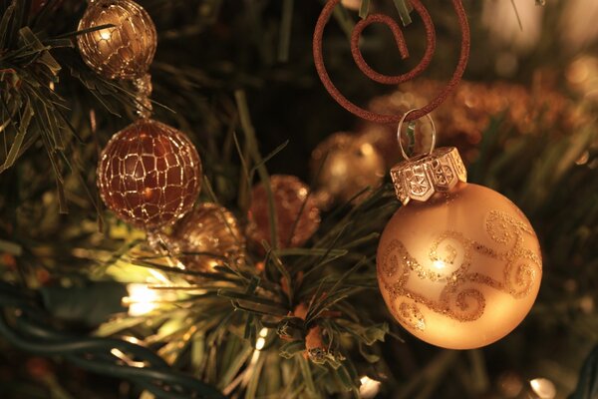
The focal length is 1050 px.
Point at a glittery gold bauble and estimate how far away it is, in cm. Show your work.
Pixel: (456, 257)
Edges: (423, 160), (486, 343)
Size in pixels = √((486 − 423)² + (343 − 160)²) = 194 px
Actual size ≈ 4.7 cm
Depth = focal length × actual size ÷ size in pixels = 1050 × 4.7 ÷ 194 = 25.4 cm
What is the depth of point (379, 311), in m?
0.341
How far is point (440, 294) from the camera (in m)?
0.252
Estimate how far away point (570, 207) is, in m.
0.337
